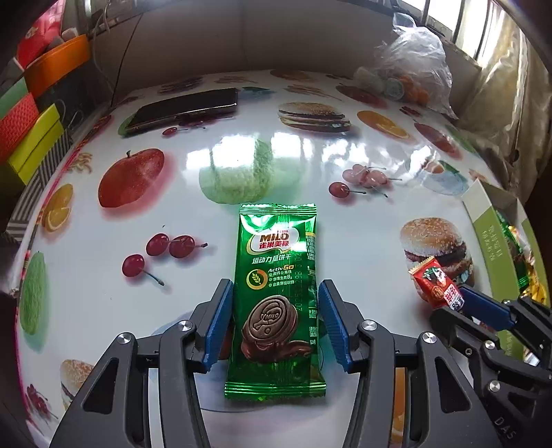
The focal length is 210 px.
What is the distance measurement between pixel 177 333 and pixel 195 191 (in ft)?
0.404

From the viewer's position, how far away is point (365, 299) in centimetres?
12.6

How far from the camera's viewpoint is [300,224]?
138 mm

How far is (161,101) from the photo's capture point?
253 millimetres

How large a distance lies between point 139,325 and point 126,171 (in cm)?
15.9

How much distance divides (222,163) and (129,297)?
0.137 m

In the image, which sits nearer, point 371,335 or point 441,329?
point 371,335

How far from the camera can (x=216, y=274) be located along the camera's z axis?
0.131m

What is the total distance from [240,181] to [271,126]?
94 millimetres

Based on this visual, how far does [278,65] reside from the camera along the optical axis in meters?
0.361

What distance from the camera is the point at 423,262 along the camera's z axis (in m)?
0.121

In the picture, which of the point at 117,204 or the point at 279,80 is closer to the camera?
the point at 117,204

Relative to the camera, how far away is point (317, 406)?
0.297 feet

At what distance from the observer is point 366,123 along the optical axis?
0.244 metres

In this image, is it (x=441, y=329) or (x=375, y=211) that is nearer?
(x=441, y=329)

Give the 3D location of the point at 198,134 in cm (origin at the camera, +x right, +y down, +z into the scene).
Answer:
(-8.5, -10.9, 21.0)

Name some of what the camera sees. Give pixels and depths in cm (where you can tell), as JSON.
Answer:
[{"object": "orange tub", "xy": [57, 63]}, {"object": "dark phone", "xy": [184, 108], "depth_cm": 23.2}, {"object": "green Milo biscuit packet", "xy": [276, 303], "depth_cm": 11.1}]

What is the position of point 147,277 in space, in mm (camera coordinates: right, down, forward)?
(-88, 32, 127)
